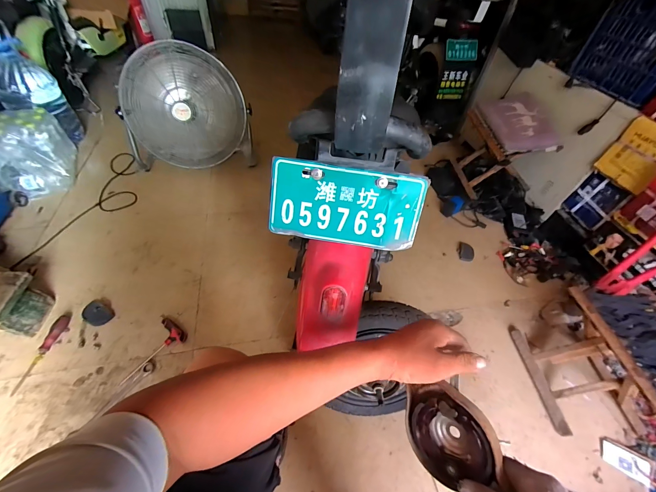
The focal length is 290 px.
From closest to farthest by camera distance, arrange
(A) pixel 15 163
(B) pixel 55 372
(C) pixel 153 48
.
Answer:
(B) pixel 55 372 < (C) pixel 153 48 < (A) pixel 15 163

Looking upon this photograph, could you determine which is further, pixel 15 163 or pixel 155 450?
pixel 15 163

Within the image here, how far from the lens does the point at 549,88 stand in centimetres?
123.1

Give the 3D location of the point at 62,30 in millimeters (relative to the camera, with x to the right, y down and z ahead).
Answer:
(-1749, -1420, 1901)

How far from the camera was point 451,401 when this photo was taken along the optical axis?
14.49 inches

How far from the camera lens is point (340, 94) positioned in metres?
0.243

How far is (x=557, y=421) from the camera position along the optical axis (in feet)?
2.686

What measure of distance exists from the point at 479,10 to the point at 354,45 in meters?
1.731

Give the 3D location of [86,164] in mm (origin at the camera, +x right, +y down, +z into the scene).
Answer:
(-1310, -440, 1564)

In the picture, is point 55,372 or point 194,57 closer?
point 55,372

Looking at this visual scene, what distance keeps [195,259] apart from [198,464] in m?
0.936

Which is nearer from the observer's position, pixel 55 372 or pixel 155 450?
pixel 155 450

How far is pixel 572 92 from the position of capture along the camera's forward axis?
3.759 ft

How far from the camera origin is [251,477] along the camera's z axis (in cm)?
34.3

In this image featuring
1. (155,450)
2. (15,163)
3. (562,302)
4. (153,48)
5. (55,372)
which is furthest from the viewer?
(15,163)

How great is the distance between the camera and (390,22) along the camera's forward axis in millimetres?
218

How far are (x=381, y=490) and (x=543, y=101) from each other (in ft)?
5.161

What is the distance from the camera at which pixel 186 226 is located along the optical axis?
3.897 feet

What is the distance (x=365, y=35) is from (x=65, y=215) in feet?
5.168

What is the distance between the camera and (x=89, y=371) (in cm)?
81.9

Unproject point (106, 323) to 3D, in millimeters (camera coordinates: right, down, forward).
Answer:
(-691, 240, 901)

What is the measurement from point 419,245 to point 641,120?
0.807 metres

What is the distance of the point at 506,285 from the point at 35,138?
2.350 meters
